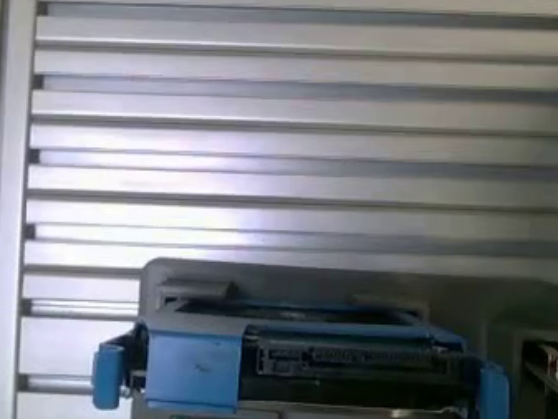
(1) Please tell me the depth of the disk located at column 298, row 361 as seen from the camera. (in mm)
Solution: About 183 mm.
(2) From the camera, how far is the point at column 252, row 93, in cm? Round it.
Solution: About 34 cm.
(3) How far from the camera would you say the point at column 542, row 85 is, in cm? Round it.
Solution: About 34 cm.
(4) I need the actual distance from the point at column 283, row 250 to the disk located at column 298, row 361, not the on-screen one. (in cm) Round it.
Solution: About 16 cm.
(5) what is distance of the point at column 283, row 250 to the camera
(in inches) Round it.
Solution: About 13 in.
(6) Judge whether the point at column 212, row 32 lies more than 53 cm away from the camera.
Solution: No.
